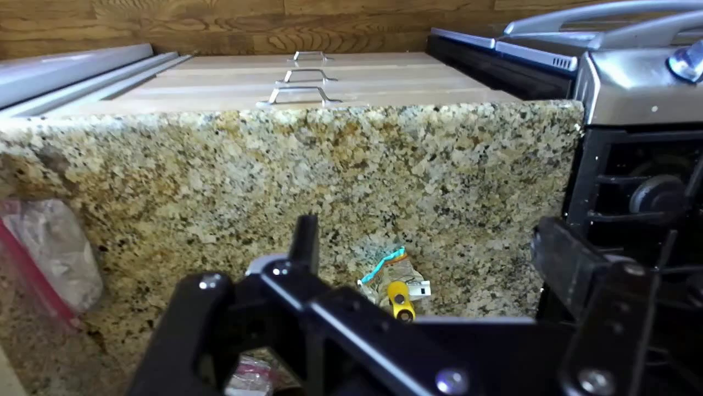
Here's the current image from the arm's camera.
Could you estimate how far the paper @ (399, 271) is from the camera in mm?
=> 624
Check whether the tabletop @ (329, 164) lies at a greater depth than the spot at pixel (70, 72).
=> No
The spot at pixel (321, 61) and the spot at pixel (334, 309): which of them is farther from the lens?
=> spot at pixel (321, 61)
In this picture, how far from the camera is the spot at pixel (256, 56) in mm?
=> 1170
What is the distance between the camera and the spot at pixel (401, 372) in mm?
=> 71
